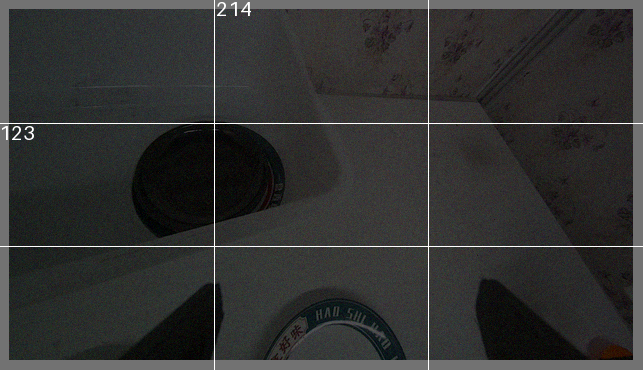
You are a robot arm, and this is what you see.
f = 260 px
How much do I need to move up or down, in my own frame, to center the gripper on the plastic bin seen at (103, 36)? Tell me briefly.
5.5 centimeters up.

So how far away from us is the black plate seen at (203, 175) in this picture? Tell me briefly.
Looks like 34.0 centimeters.

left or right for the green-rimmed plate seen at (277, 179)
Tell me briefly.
The green-rimmed plate seen at (277, 179)? left.

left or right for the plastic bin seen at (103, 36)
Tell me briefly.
Left!

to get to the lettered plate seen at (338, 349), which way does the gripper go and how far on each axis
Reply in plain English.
1.6 centimeters left, 24.7 centimeters down and 11.0 centimeters forward, relative to the hand.

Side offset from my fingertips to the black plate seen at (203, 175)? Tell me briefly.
From here, 19.3 centimeters left.

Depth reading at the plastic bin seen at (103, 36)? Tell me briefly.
Around 32.4 centimeters.

